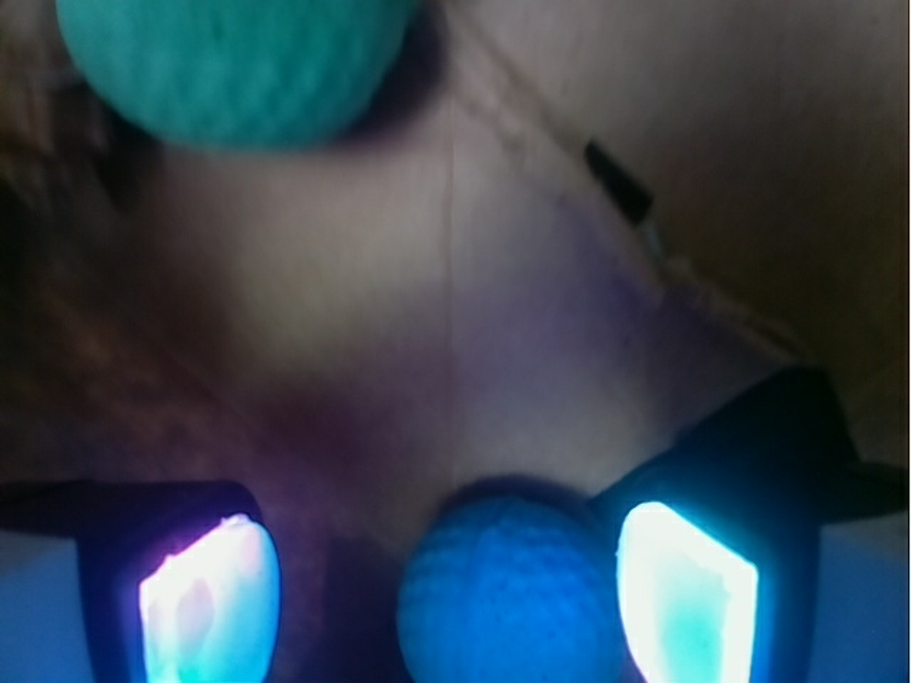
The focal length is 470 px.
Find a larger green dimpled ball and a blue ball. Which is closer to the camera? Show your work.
Larger green dimpled ball: at (235, 64), depth ≈ 4.3 cm
Blue ball: at (497, 591), depth ≈ 7.4 cm
Comparison: 4.3 < 7.4
Closer: larger green dimpled ball
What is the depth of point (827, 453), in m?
0.079
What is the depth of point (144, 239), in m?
0.090
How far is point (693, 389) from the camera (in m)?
0.081
